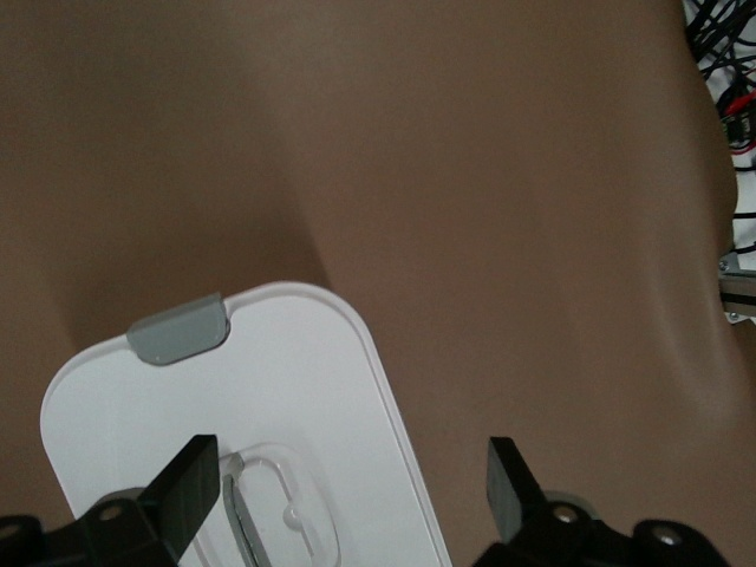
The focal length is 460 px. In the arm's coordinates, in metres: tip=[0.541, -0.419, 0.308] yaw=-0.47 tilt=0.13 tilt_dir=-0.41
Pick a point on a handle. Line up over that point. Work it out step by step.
Handle: pixel (243, 525)
Going straight down, the gripper lands at: (339, 360)
Error right in the image ≈ -0.069 m
Error up in the image ≈ -0.116 m
Image right, in the arm's axes = (cos(yaw), sin(yaw)) = (cos(-0.47), sin(-0.47)) = (0.892, -0.453)
Image up, in the arm's axes = (-sin(yaw), cos(yaw)) = (0.453, 0.892)
Move = error right * image right + error up * image up = -0.069 * (0.892, -0.453) + (-0.116) * (0.453, 0.892) = (-0.114, -0.072) m
Goal = tip + move = (0.541, -0.419) + (-0.114, -0.072) = (0.427, -0.491) m
Length of the move = sqrt((-0.114)^2 + (-0.072)^2) = 0.135 m
Lined up before moving (within 0.02 m)? 0.135 >= 0.02, so no
